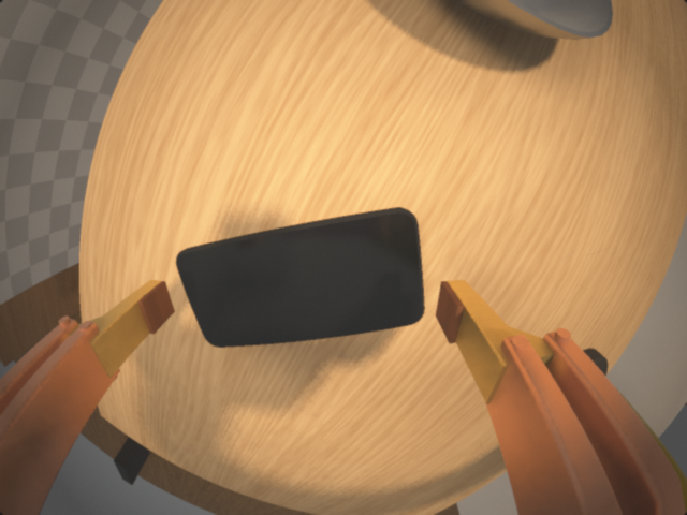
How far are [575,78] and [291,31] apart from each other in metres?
0.19

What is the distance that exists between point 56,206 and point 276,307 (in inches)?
22.37

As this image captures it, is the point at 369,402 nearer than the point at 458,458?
Yes

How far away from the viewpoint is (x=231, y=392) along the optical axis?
178 mm

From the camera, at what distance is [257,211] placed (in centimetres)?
13.6

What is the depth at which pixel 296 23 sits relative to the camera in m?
0.10

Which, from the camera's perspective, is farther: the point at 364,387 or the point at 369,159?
the point at 364,387

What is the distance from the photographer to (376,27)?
10.4 centimetres

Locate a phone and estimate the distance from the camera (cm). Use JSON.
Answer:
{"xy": [307, 280], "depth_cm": 13.8}

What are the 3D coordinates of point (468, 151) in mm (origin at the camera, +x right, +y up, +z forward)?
(67, 57, 124)

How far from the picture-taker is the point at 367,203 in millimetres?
134

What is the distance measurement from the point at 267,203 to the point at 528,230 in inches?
6.10

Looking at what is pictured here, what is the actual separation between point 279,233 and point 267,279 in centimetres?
2.7

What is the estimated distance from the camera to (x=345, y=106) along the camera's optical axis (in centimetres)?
11.9

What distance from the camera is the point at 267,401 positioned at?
179 mm

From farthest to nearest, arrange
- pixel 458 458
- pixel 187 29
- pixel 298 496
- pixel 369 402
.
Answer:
pixel 298 496 > pixel 458 458 > pixel 369 402 > pixel 187 29

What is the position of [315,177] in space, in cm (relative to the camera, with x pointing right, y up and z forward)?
(-1.4, 4.1, 13.0)

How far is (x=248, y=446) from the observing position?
204 millimetres
